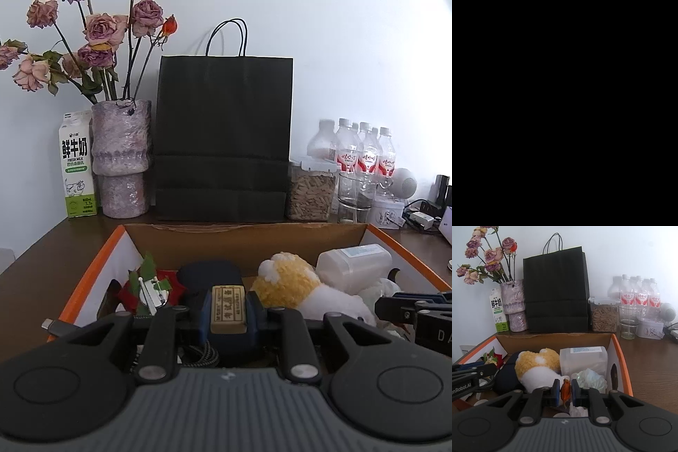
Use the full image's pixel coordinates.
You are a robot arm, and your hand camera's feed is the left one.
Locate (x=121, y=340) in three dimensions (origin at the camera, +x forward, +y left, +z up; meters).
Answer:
(0.075, 0.035, -0.038)

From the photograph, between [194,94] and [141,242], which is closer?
[141,242]

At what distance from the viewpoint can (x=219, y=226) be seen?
0.313 metres

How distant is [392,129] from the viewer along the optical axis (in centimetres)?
55.8

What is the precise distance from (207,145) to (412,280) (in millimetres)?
405

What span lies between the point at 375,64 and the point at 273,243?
1.891ft

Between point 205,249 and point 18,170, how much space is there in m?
0.660

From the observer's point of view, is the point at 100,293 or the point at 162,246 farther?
the point at 162,246

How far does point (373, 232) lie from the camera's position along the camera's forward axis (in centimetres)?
31.4

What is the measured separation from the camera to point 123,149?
17.92 inches

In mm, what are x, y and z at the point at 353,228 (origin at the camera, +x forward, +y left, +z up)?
(328, -176, -2)

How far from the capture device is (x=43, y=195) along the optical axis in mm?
600

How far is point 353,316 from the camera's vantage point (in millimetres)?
184

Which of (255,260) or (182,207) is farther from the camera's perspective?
(182,207)

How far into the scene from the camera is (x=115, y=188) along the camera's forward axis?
497mm

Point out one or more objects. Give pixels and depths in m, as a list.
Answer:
- beige eraser (227, 304): 0.124 m

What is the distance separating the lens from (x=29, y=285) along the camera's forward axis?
28.1 centimetres

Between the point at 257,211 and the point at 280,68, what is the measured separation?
284 millimetres
